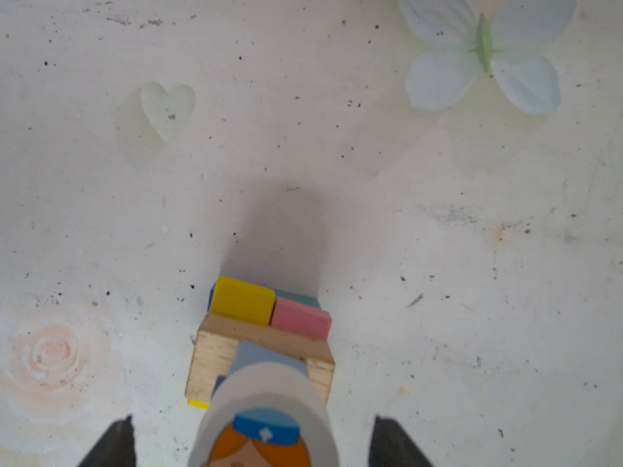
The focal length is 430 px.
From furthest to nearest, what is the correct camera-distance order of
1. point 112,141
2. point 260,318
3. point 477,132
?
point 477,132 > point 112,141 > point 260,318

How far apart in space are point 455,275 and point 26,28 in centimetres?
29.0

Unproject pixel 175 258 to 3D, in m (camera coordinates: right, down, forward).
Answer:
(-0.083, 0.014, 0.248)

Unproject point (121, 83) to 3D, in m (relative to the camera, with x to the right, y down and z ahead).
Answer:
(-0.114, -0.083, 0.235)

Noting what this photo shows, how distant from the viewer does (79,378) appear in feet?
0.82

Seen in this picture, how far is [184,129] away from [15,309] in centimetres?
14.5

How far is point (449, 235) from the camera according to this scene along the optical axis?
0.26 meters

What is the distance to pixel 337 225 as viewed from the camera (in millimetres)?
256

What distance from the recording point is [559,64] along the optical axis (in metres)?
0.26

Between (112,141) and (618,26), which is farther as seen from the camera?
(618,26)

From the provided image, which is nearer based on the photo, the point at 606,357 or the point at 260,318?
the point at 260,318

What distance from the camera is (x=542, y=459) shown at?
0.923 feet

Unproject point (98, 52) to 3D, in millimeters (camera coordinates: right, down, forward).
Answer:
(-127, -101, 232)

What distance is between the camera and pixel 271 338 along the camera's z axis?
0.626ft

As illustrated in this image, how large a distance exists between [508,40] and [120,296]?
26.7 centimetres

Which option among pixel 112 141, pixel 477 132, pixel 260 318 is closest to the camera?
pixel 260 318

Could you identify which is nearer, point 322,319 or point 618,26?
point 322,319

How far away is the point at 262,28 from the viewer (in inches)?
9.50

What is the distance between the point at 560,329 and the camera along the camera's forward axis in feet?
0.90

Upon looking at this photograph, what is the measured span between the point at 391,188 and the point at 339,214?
0.110 feet

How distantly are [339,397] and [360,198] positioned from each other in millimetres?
112

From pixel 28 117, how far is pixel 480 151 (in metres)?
0.27

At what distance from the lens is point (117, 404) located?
0.25 metres
